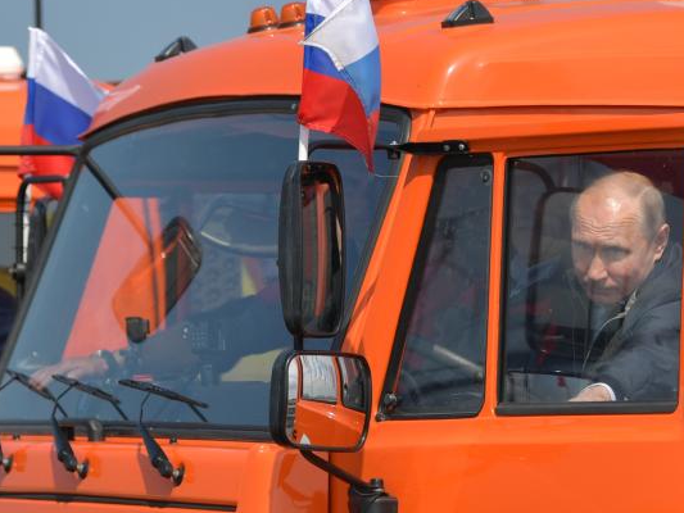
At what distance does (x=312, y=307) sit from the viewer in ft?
29.2

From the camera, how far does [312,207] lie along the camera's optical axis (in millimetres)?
8923

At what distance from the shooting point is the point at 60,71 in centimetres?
1581

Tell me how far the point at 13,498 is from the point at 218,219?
83cm

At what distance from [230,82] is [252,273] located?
0.55 meters

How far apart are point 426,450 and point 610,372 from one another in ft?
1.42

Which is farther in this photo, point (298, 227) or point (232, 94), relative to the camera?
point (232, 94)

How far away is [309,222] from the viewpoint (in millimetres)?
8907

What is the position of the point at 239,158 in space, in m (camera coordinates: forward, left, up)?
(10.34, 0.24, 0.23)

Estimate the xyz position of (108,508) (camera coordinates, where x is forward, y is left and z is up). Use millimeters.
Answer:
(9699, 520, -561)

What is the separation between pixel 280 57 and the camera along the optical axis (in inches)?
408

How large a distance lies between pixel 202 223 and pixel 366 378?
5.04 feet

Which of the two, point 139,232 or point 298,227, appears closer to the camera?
point 298,227

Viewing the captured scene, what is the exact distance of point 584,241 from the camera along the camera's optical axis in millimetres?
9402

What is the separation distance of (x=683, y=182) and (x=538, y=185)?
1.14ft

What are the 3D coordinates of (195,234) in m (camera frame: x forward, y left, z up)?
(10.54, 0.35, 0.05)

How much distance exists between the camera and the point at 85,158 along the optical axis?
11.6 meters

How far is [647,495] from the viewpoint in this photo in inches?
349

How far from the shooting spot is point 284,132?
1013 cm

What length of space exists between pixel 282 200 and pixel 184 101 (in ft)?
6.39
